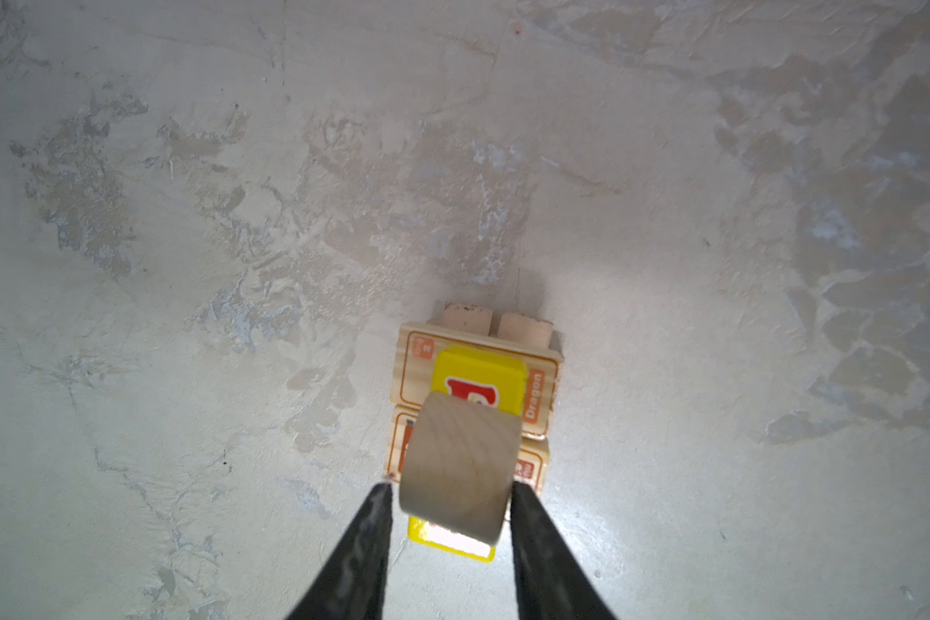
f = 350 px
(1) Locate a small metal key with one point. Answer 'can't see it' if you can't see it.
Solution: can't see it
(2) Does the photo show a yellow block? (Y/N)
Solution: Y
